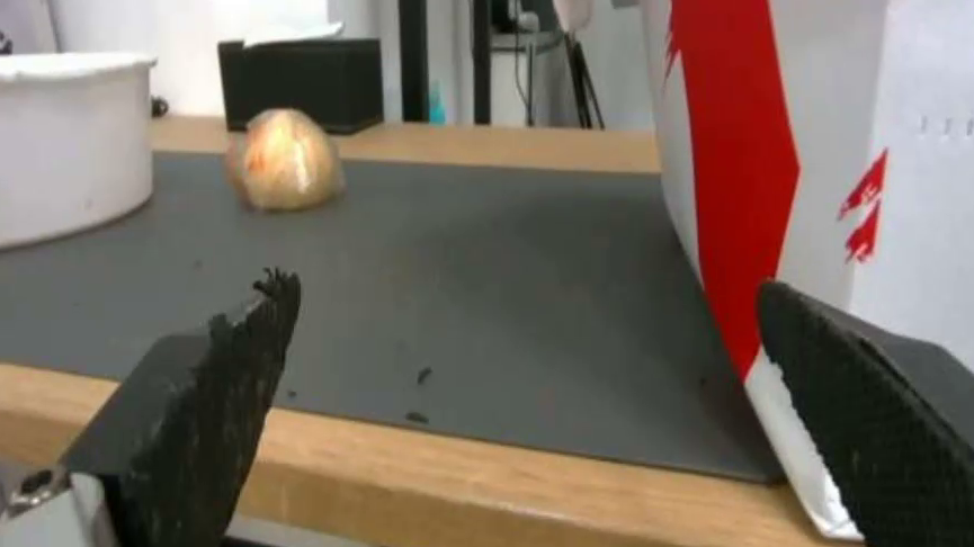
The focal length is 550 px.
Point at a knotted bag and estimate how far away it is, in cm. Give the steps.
Position in the image: (284, 159)
Opposite edges: (229, 171), (337, 149)
Size in the image = sqrt((337 - 229)^2 + (171 - 149)^2) = 110 px
Real size ≈ 9.1 cm
Distance = focal length * real size / size in the image = 550 * 9.1 / 110 = 45.5 cm
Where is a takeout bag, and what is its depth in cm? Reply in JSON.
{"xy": [843, 113], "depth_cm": 15.9}
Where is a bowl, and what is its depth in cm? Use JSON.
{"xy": [44, 146], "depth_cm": 38.0}
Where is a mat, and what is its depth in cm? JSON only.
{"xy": [483, 270], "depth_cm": 37.1}
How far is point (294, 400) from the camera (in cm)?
25.6
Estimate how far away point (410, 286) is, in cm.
35.3
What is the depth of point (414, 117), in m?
1.024
